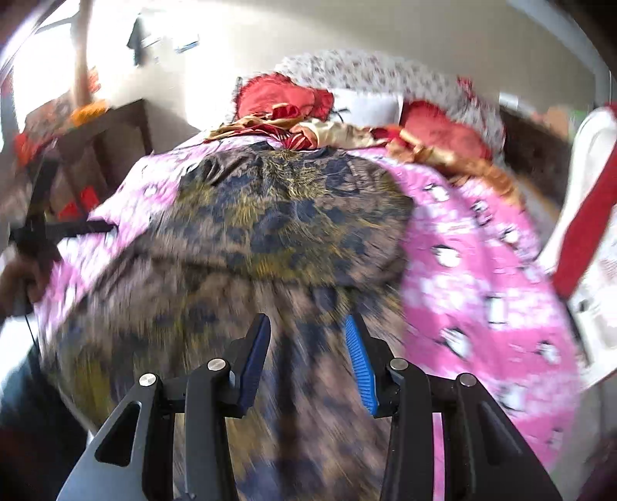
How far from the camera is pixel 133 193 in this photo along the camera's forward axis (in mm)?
399

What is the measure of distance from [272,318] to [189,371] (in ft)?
0.332

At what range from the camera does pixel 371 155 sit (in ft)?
1.467

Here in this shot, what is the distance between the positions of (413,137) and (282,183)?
344mm

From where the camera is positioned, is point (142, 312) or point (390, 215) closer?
point (142, 312)

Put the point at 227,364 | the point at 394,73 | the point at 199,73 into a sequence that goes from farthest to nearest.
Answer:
the point at 199,73 > the point at 394,73 > the point at 227,364

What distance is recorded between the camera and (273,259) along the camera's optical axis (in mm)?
283

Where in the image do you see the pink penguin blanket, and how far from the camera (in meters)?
(482,278), 0.265 meters

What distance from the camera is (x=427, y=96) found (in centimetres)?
74.0

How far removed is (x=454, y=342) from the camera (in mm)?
221

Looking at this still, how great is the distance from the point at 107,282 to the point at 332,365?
333 mm

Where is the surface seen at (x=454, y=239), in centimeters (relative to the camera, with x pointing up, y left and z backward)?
(3.0, -22.0, -31.0)

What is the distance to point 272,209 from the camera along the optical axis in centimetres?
34.4

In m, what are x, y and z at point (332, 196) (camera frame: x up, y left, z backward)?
(0.093, -0.036, -0.344)

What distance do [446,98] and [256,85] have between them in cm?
83.7

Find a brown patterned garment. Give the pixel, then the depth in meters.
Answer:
(293, 231), 0.314 meters

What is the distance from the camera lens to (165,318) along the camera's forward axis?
0.750 feet

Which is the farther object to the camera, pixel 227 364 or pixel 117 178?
pixel 117 178

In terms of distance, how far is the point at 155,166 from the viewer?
0.471 m
